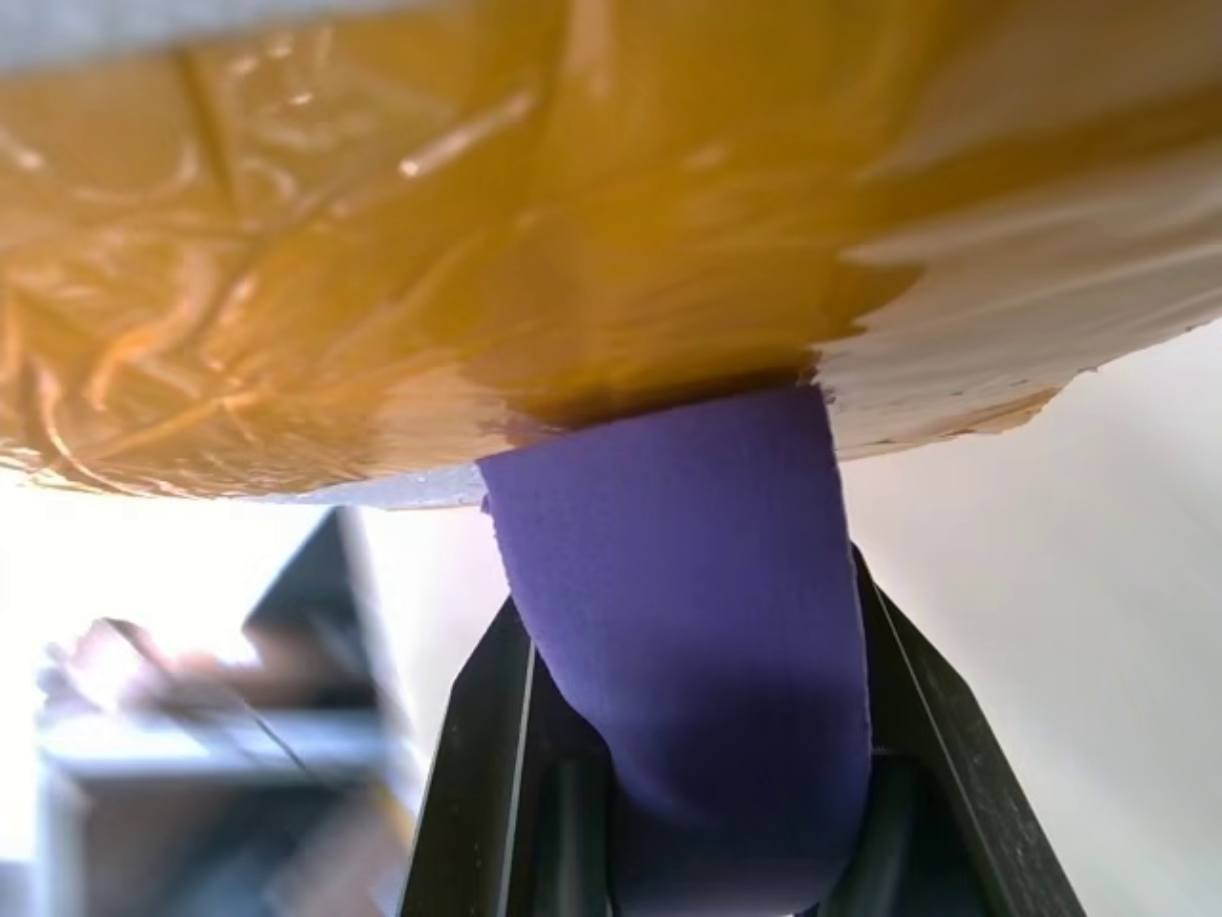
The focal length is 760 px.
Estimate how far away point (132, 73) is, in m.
0.034
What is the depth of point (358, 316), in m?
0.048
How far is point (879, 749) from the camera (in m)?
0.061
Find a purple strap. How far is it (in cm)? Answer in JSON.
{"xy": [667, 631], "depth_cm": 5.7}
